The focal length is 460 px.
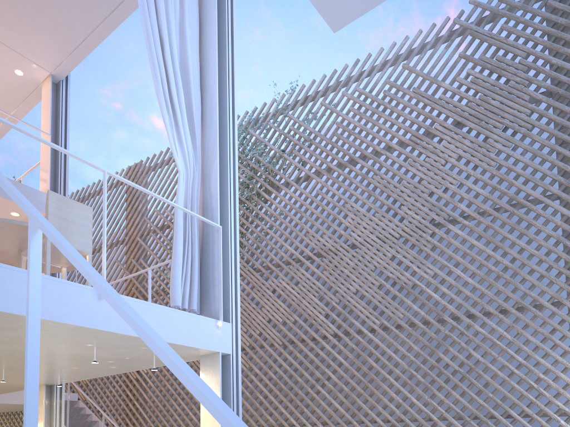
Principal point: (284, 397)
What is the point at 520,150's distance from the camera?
4316 millimetres

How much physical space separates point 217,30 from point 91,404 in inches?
168

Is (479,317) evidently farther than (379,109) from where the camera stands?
No

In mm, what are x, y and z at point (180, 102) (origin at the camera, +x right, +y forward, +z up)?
(-547, 2386, 1538)

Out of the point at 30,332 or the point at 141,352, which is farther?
the point at 141,352

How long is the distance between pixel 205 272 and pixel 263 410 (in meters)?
2.06

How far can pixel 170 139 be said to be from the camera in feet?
7.63

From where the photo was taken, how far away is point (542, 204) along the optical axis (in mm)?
4181

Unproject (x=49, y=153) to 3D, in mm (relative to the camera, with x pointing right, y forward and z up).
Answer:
(-1840, 3583, 1909)

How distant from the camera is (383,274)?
201 inches

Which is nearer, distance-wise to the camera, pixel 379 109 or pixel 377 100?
pixel 377 100

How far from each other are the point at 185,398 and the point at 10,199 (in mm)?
2295

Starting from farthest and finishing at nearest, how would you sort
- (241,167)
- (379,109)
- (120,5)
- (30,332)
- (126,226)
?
(126,226) > (379,109) > (241,167) > (120,5) > (30,332)

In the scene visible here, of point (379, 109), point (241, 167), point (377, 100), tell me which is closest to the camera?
point (377, 100)

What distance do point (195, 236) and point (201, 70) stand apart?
3.26 feet

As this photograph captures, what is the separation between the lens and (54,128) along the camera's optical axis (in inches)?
147

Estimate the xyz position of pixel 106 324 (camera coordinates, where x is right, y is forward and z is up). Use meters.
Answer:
(-0.72, 1.84, 0.29)

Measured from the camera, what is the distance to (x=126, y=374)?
17.8 ft

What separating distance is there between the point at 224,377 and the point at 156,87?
1484mm

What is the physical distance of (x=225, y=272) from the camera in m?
2.46

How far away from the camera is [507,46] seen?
3411 mm

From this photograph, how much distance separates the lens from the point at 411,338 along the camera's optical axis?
4867 mm

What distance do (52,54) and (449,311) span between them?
13.2ft
